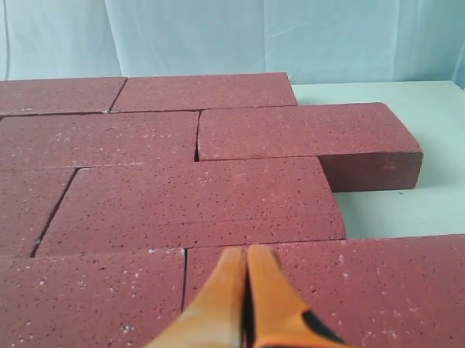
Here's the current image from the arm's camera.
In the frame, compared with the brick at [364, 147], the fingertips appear lower.
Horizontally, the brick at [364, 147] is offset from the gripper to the right.
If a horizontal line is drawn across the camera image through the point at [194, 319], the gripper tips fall above it.
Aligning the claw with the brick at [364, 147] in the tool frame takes 12.2 cm to the right and 4.5 cm down.
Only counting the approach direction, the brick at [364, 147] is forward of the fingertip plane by 28.5 cm.
